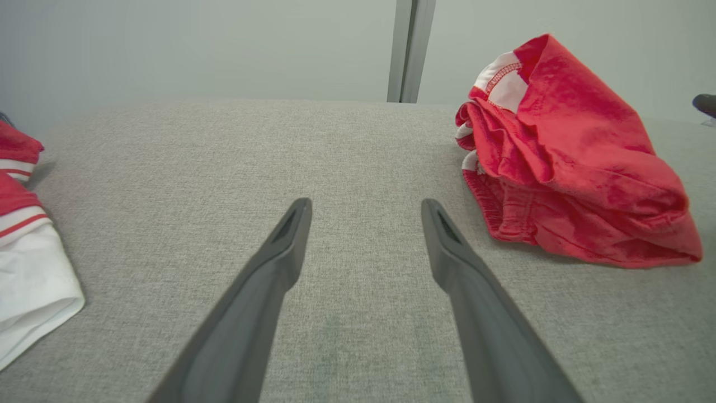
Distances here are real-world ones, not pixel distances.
- The spot at x=257, y=55 is how far from the spot at x=456, y=384?
- 0.658 metres
- Which object has the greater depth, the spot at x=257, y=55 or the spot at x=498, y=294?
- The spot at x=257, y=55
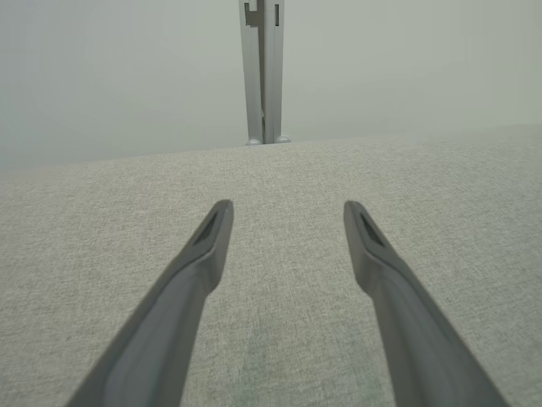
- The spot at x=397, y=66 is how far from the spot at x=185, y=194?
- 0.584 metres
- Which object has the greater depth, the spot at x=167, y=293 or the spot at x=391, y=63?
- The spot at x=391, y=63
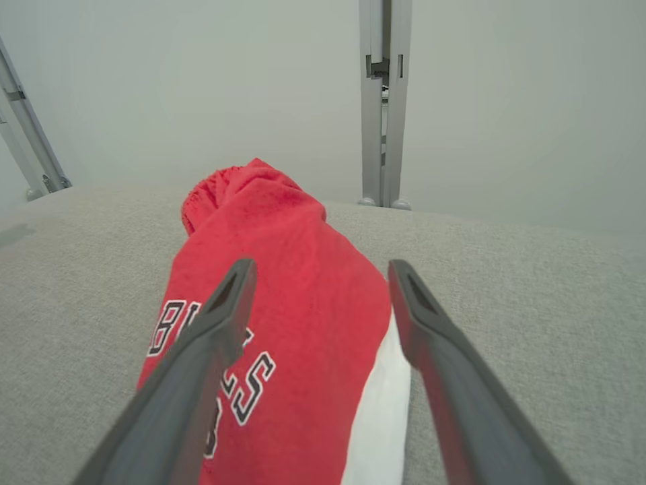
- The spot at x=394, y=372 is how far from the spot at x=617, y=285?
- 0.203 metres
- Which object has the greater depth, the spot at x=394, y=372 or the spot at x=180, y=221?
- The spot at x=180, y=221
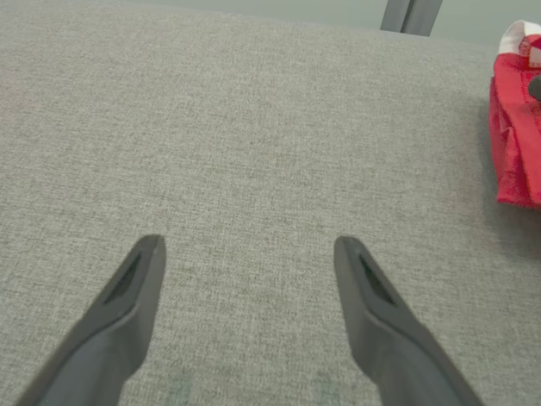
- The spot at x=205, y=33 is how far from the spot at x=456, y=241?
- 0.240 metres
- Which object has the greater depth, the spot at x=511, y=190 or the spot at x=147, y=71?
- The spot at x=147, y=71
